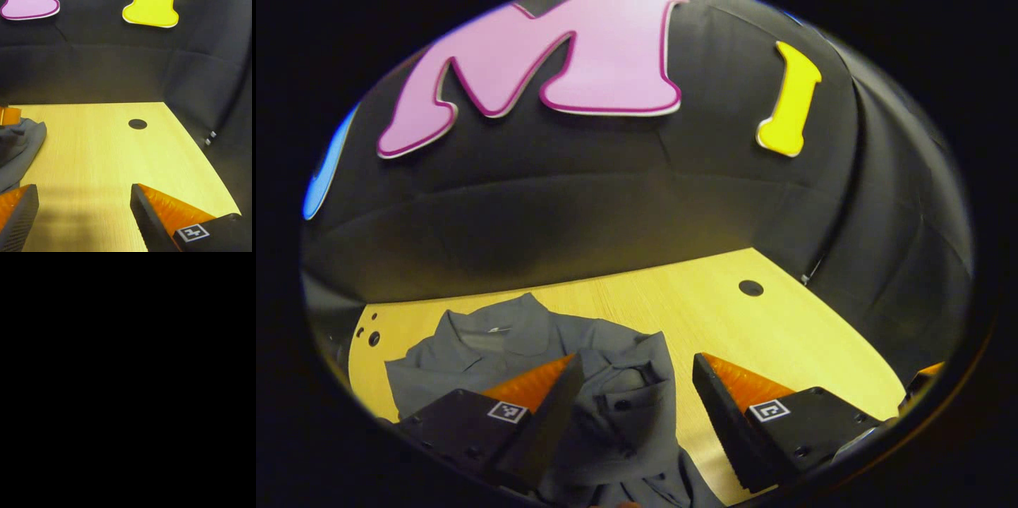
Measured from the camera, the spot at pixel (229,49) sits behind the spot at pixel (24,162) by 208 mm.
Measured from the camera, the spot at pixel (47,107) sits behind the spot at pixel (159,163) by 158 mm.
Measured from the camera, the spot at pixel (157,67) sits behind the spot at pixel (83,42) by 120 mm.
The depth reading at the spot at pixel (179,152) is 439 mm.
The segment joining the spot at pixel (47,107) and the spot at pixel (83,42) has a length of 267 mm.
